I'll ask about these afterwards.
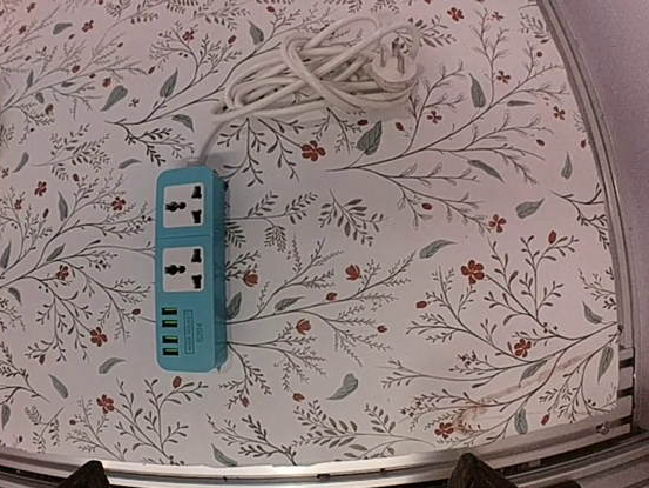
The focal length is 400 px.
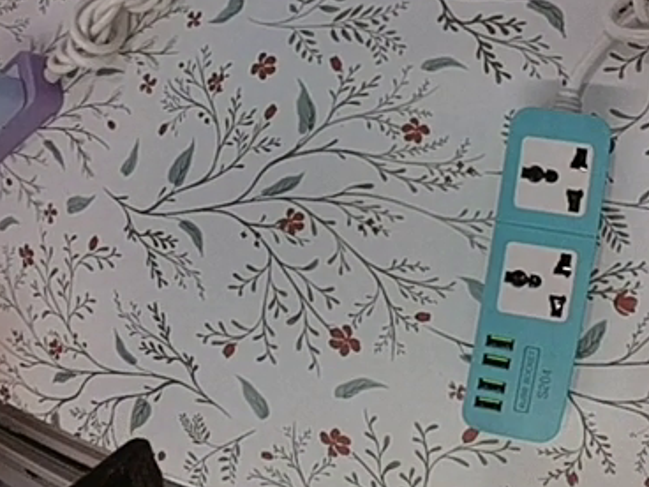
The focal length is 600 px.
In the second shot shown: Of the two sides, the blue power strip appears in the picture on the right.
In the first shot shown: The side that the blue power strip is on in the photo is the left.
